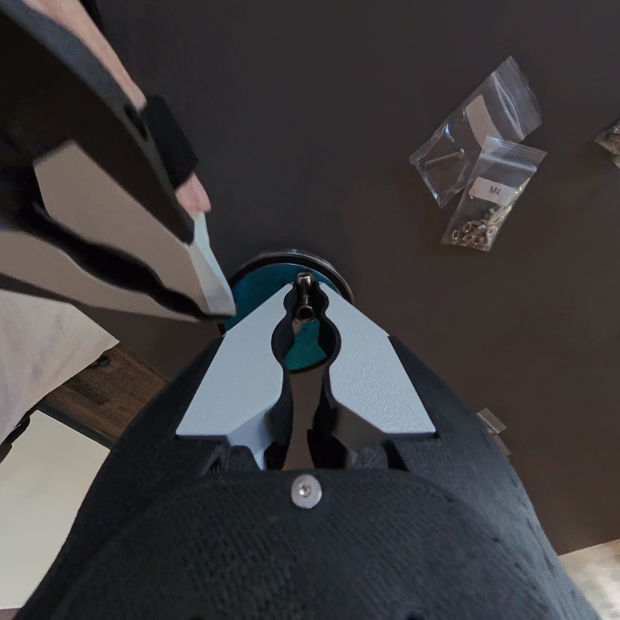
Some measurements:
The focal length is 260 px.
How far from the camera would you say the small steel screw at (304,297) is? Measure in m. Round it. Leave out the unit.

0.13

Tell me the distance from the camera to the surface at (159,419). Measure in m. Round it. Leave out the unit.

0.07

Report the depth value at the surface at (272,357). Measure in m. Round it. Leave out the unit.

0.09

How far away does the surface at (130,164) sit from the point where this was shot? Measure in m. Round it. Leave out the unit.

0.07

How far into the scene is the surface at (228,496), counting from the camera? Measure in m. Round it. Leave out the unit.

0.05

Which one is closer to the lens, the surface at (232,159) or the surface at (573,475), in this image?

surface at (232,159)

